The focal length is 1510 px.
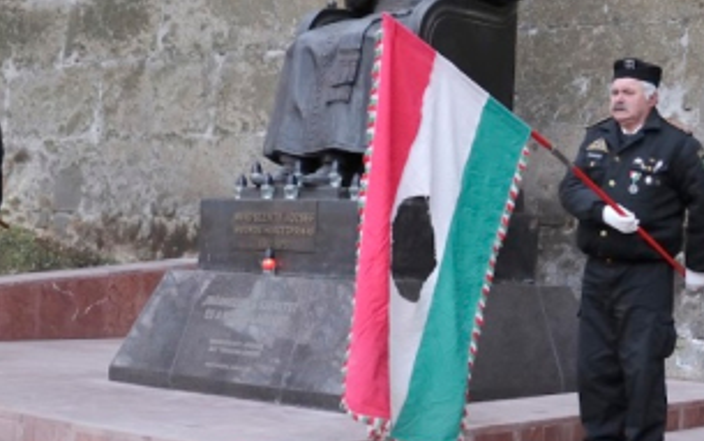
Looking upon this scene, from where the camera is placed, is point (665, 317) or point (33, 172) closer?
point (665, 317)

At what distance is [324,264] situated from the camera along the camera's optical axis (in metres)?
6.56

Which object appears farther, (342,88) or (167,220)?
(167,220)

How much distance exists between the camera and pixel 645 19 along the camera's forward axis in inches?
314

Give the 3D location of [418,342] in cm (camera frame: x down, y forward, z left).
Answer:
(40, 506, -22)

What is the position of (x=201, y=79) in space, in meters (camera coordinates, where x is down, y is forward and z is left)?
(-0.97, 10.48, 1.03)

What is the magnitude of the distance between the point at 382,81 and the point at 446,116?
0.30m

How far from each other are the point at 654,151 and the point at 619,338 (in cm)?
68

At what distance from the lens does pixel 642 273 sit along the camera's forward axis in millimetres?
5341

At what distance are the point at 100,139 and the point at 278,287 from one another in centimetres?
491

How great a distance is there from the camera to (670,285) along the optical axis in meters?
5.40

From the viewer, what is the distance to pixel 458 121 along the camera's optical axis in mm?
5319

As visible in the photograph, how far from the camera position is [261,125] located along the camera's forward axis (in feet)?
32.8

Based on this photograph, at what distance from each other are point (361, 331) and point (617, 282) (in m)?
1.03

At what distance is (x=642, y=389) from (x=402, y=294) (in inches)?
35.5

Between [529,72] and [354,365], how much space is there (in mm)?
3902

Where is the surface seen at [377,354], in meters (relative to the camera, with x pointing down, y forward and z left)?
(0.43, 4.95, -0.08)

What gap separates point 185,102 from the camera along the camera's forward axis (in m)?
10.6

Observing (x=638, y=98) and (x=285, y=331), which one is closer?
(x=638, y=98)

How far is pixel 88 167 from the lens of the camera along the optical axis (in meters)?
11.3

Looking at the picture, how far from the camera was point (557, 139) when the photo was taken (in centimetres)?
832

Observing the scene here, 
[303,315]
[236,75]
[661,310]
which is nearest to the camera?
[661,310]

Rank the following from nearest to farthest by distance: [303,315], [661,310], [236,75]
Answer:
[661,310] < [303,315] < [236,75]
